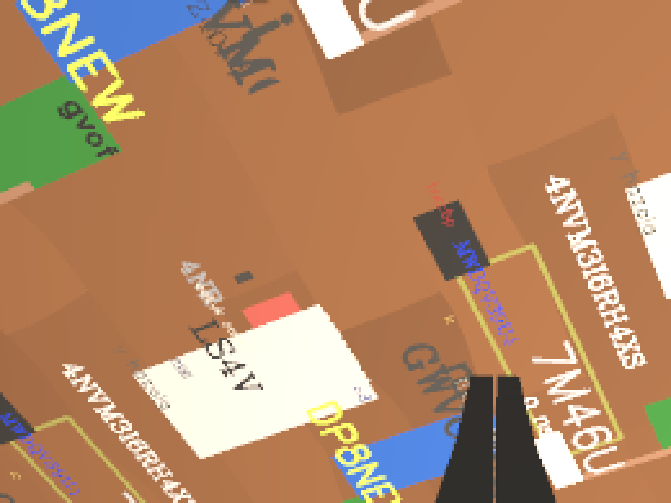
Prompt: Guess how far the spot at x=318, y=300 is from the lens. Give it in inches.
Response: 9.0 inches

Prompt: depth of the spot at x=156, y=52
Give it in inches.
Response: 7.9 inches

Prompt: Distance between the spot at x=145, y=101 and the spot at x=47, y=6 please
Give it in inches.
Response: 1.2 inches

